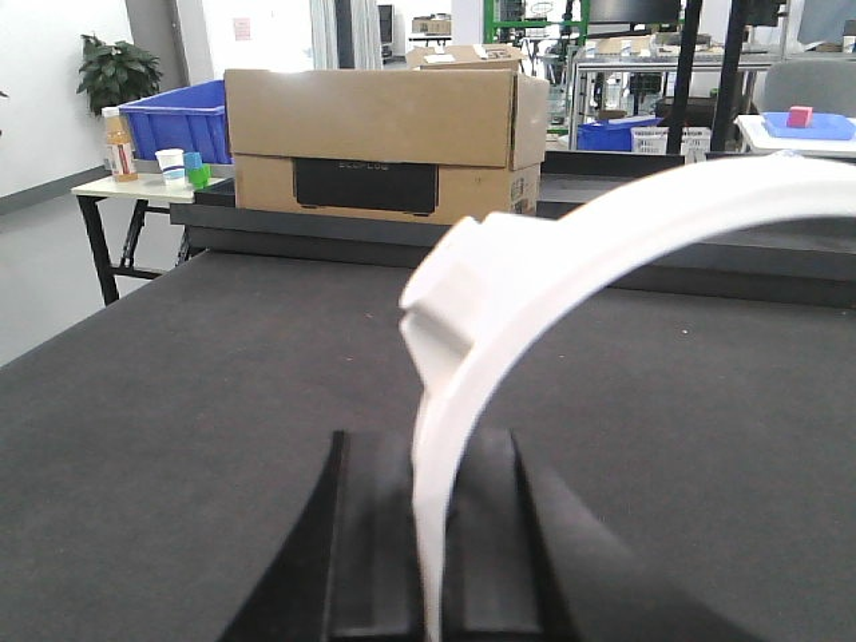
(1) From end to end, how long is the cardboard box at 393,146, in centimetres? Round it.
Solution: 49 cm
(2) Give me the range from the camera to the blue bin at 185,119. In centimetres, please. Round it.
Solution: 167 cm
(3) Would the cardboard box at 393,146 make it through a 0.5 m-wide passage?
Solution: yes
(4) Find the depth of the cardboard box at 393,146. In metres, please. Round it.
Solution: 0.97 m
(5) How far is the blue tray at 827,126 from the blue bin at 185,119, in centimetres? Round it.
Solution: 173 cm
